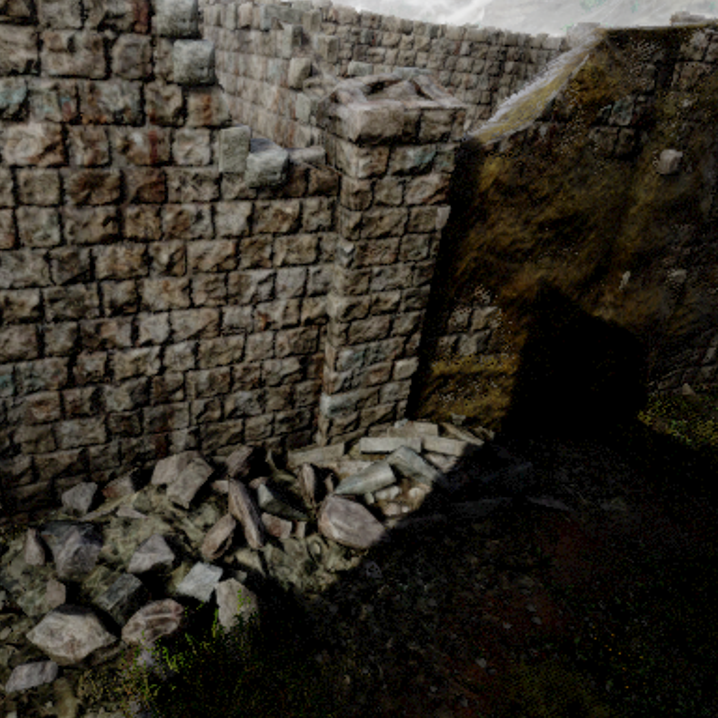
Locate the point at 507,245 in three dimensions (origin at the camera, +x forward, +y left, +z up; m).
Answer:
(8.32, -1.99, 1.57)

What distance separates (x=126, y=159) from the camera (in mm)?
5705

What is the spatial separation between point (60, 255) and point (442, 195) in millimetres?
4343

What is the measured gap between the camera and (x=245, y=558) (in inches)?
265

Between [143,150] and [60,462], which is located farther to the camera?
[60,462]

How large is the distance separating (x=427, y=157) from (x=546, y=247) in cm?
284

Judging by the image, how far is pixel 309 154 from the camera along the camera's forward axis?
6.98 m

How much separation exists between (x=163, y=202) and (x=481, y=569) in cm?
556

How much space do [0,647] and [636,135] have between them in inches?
386

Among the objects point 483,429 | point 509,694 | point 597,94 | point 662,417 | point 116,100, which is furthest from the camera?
point 662,417

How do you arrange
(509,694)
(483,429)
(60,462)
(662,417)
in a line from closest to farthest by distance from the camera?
(509,694) < (60,462) < (483,429) < (662,417)

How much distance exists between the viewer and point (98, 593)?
619 cm

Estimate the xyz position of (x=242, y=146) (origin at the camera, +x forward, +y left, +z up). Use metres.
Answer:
(6.10, 1.25, 2.24)

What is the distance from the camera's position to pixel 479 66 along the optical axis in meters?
17.7

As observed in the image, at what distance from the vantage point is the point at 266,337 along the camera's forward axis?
24.3ft

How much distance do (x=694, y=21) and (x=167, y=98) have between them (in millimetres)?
7697

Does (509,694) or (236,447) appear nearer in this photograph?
(509,694)

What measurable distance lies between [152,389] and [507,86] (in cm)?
1560

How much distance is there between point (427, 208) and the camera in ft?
23.5

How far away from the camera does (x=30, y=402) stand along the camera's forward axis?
6.47 m

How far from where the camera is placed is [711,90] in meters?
8.34

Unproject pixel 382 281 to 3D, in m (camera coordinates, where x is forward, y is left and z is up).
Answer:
(7.44, -0.26, 0.98)
